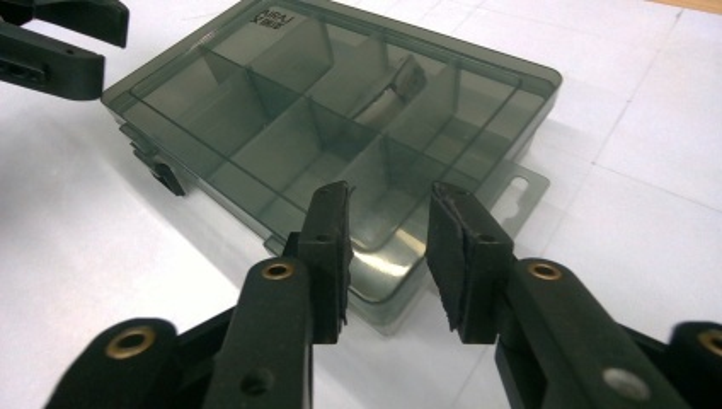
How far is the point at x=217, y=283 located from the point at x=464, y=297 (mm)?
138 millimetres.
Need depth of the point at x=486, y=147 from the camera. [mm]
144 millimetres.
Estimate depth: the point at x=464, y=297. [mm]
77 millimetres.
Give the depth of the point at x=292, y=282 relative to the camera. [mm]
68 millimetres.
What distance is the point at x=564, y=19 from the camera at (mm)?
250 millimetres.
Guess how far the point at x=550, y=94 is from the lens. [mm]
152 millimetres.
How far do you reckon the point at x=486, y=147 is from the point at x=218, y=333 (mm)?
117 millimetres.
